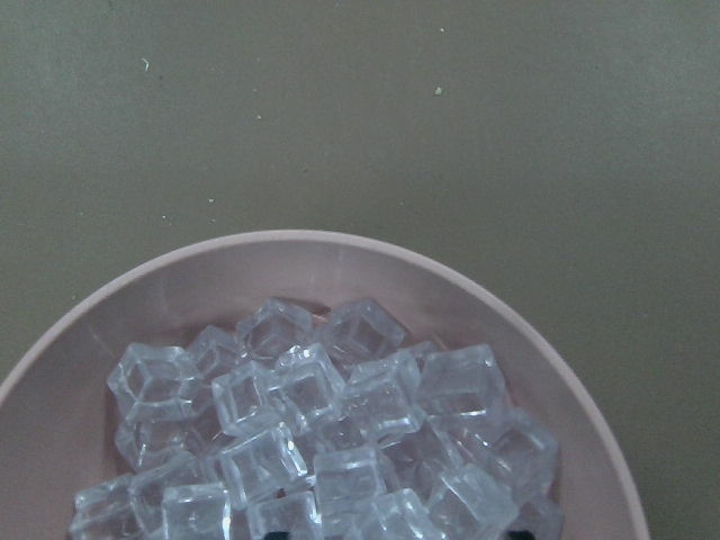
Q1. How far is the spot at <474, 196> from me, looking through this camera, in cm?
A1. Estimated at 25.7cm.

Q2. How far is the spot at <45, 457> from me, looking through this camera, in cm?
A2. Estimated at 17.3cm.

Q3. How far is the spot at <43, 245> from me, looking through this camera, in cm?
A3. Estimated at 26.4cm.

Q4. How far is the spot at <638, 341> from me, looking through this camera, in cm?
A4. Estimated at 24.1cm.

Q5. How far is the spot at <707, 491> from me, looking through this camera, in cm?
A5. Estimated at 22.9cm.

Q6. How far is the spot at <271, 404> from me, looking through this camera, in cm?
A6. Estimated at 18.2cm.

